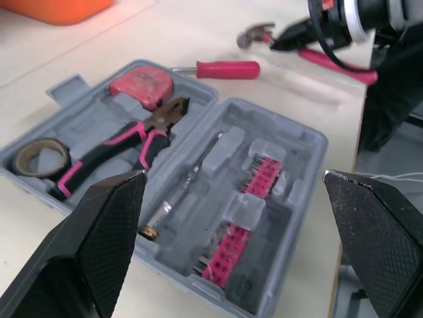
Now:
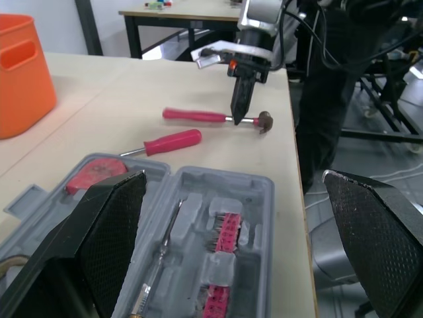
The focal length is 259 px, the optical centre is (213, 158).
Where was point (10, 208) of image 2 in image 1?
[53, 92]
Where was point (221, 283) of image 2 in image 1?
[244, 226]
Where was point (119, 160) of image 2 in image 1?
[167, 74]
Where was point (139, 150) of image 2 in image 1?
[190, 69]
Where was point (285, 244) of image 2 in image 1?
[321, 208]
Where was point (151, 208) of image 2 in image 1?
[189, 130]
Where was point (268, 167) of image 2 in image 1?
[325, 124]
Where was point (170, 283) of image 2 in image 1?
[191, 209]
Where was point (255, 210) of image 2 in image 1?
[299, 164]
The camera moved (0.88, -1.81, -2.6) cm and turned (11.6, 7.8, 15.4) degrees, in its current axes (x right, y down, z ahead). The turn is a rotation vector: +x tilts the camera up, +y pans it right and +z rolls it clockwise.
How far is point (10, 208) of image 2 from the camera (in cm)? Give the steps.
Same point in image 1: (53, 92)
Lens distortion: too large to triangulate
Estimated depth ≈ 25.3 cm
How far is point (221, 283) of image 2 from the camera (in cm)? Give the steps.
Same point in image 1: (244, 226)
Lens distortion: small
Corrected for the turn = (244, 226) rotated by (-11.6, -7.8, -15.4) degrees = (235, 277)
Parallax in x = 235 - 221 = 14 px
Pixels from centre = 235 - 213 = 22 px
Depth = (focal length * move right - pixels from centre * move ahead) / parallax = (259 * 0.88 - 22 * (-2.6)) / 14 = (227.92 - (-57.2)) / 14 = 285.12 / 14 = 20.4 cm
